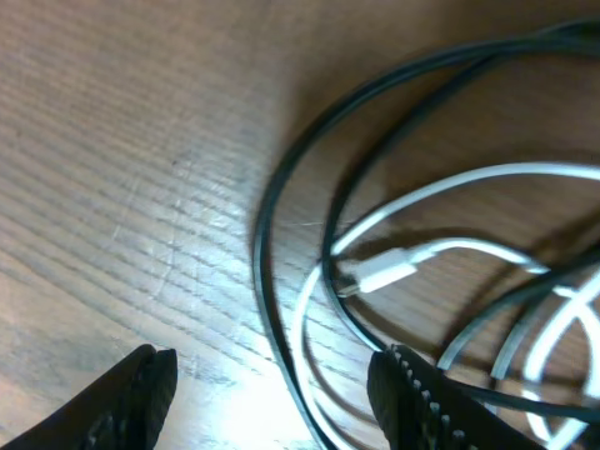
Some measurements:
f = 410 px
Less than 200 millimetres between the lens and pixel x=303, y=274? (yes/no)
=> Yes.
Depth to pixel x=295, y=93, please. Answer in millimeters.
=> About 125 millimetres.
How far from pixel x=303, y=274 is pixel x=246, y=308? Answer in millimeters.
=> About 24 millimetres.
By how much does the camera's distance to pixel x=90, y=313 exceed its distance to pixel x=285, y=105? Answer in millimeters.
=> About 24 millimetres.
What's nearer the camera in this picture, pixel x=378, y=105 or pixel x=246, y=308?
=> Pixel x=378, y=105.
